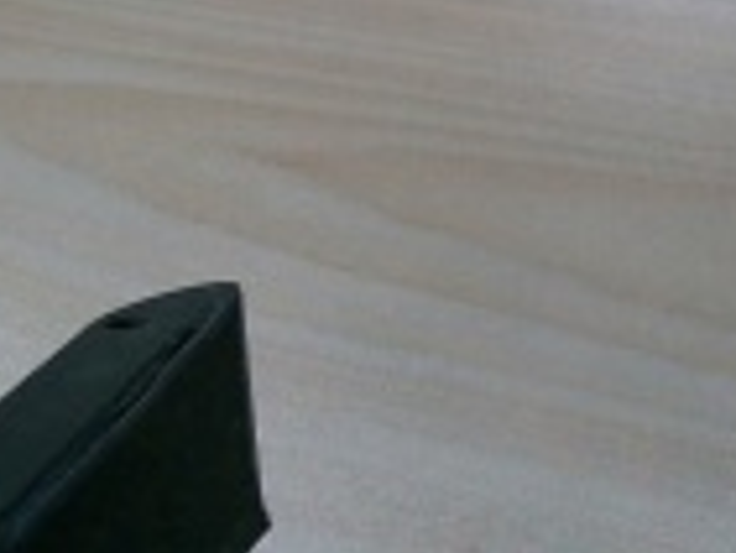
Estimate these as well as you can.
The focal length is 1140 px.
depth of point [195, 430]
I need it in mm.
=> Somewhere near 90 millimetres.
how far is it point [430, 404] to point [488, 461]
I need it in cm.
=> Estimated: 1.1 centimetres.
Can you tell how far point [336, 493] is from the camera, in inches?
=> Close to 5.4 inches.
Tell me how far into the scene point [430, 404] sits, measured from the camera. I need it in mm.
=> It's roughly 142 millimetres from the lens.
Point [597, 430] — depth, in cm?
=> Around 13.5 centimetres.
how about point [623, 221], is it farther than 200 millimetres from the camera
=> no
